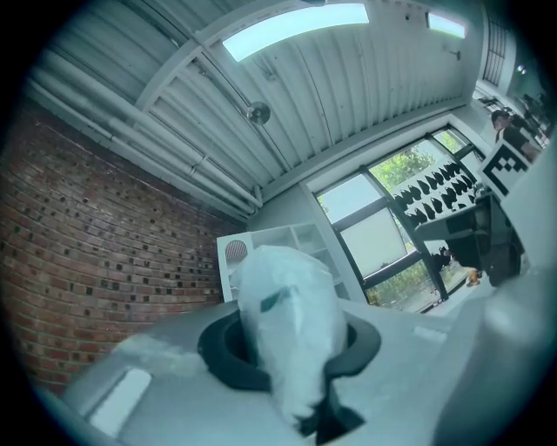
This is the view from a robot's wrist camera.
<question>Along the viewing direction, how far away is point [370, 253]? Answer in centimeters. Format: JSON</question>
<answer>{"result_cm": 153.5}</answer>
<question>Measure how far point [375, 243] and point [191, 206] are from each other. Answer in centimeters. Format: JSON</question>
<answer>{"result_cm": 227.7}</answer>
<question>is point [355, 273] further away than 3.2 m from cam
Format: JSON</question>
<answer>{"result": false}</answer>
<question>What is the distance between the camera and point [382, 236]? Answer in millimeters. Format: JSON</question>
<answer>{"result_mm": 1505}</answer>
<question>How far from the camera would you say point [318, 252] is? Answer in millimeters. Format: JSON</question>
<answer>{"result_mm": 1190}</answer>
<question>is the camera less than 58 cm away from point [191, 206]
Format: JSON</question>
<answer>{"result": false}</answer>
